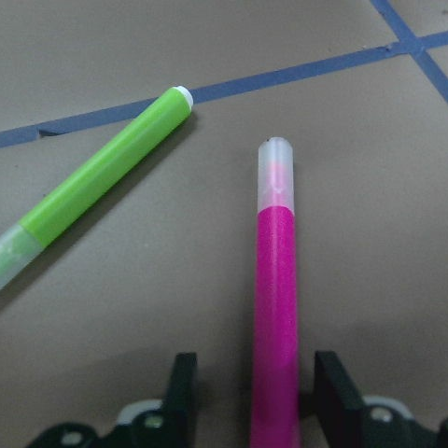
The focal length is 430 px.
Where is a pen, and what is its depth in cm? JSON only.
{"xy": [25, 240], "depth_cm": 17.1}
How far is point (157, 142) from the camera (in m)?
0.202
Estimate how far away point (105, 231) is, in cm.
18.7
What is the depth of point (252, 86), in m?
0.227
